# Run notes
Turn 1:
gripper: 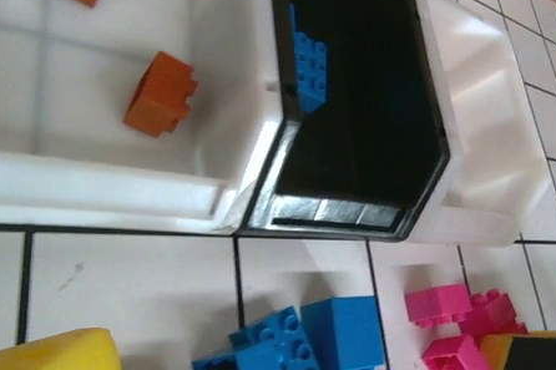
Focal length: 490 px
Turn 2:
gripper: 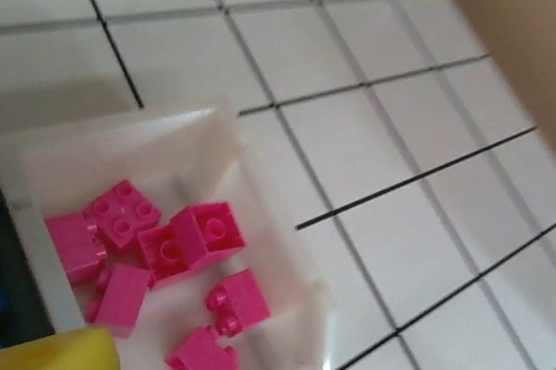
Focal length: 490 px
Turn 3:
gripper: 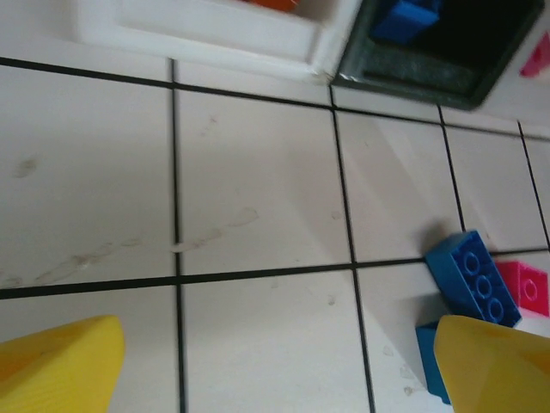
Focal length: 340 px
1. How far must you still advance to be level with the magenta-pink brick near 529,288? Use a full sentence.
The remaining forward travel before the fingers are even with the magenta-pink brick near 529,288 is 0.11 metres.
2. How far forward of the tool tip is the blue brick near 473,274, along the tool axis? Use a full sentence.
The approach-axis offset between the TCP and the blue brick near 473,274 is 0.10 metres.
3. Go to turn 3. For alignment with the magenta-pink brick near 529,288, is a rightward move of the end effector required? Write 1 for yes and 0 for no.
1
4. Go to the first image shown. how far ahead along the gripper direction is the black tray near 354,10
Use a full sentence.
Along where the gripper points, the separation between its tips and the black tray near 354,10 is 0.30 metres.
